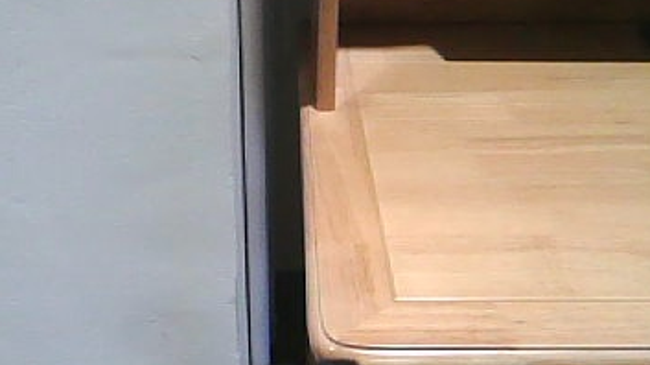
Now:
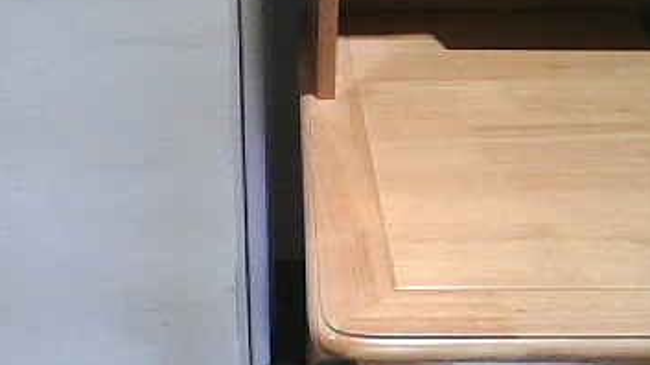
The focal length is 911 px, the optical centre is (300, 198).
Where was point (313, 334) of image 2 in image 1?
[313, 345]
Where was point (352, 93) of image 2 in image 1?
[352, 104]
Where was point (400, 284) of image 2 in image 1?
[400, 295]
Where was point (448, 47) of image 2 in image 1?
[447, 58]
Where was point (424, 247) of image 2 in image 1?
[423, 259]
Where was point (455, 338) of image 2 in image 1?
[455, 349]
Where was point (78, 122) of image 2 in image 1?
[79, 134]
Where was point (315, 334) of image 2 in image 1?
[315, 345]
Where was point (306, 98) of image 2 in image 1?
[306, 110]
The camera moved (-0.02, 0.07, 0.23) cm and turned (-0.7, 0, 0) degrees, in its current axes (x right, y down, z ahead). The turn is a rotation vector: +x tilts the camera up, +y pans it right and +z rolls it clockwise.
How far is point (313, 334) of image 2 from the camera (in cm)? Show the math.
Same point in image 1: (313, 345)
Lens distortion: small
Without the rotation = (313, 345) rotated by (0.7, 0, 0) degrees = (313, 334)
Disparity in x = 313 - 313 = 0 px, too small to triangulate
Depth ≈ 46.6 cm
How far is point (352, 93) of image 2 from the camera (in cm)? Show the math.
Same point in image 1: (352, 104)
Lens distortion: small
Without the rotation = (352, 104) rotated by (0.7, 0, 0) degrees = (352, 93)
Disparity in x = 352 - 352 = 0 px, too small to triangulate
Depth ≈ 72.7 cm
